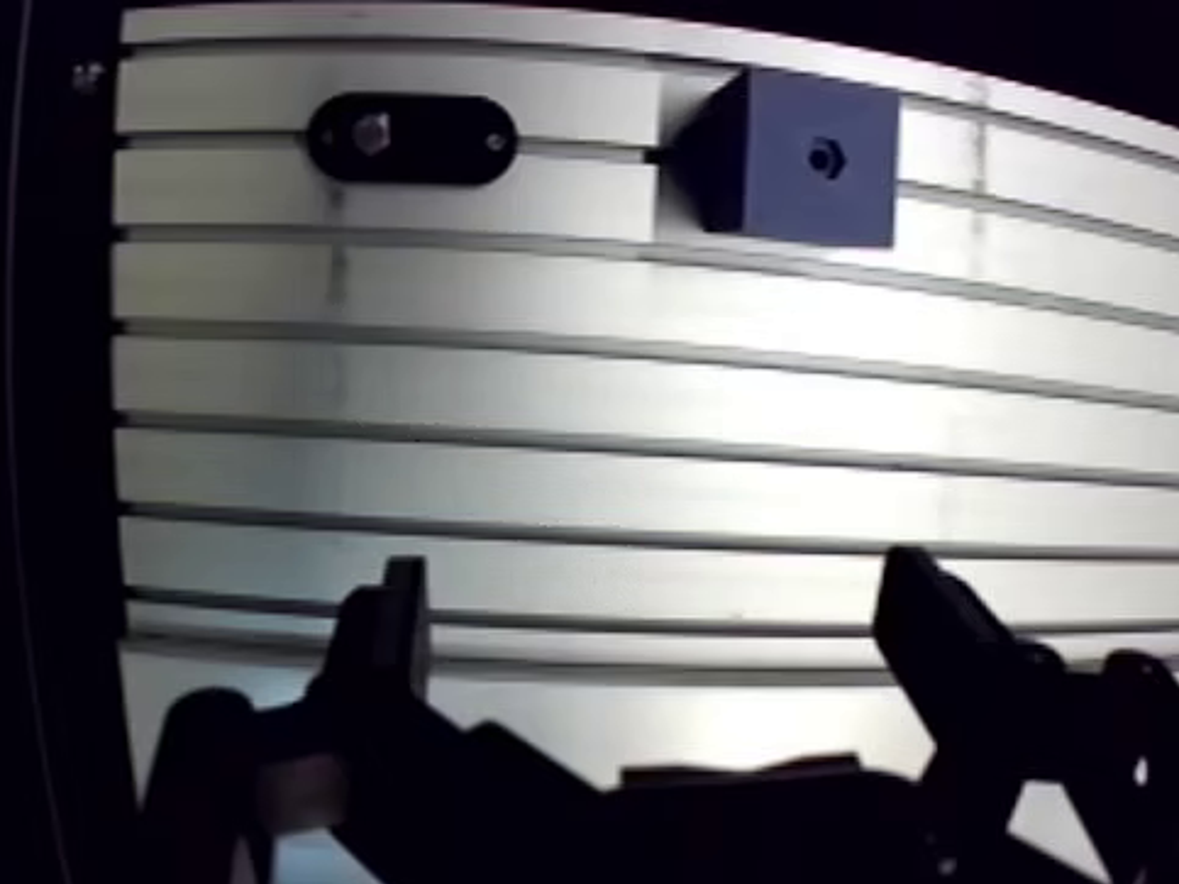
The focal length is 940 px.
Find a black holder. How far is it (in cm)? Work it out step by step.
Pixel: (462, 145)
Opposite edges: (303, 136), (516, 142)
Size in the image = √((516 - 303)² + (142 - 136)²) = 213 px
Physical size ≈ 10.5 cm
Depth = focal length · physical size / size in the image = 940 · 10.5 / 213 = 46.3 cm
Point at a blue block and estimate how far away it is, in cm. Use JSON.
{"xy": [770, 184], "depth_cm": 38.6}
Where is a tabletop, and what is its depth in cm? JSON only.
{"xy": [684, 465], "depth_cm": 48.6}
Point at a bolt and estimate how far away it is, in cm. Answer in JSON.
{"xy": [369, 137], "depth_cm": 43.3}
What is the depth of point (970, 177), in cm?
44.9
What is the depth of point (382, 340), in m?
0.474
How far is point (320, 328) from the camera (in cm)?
47.3
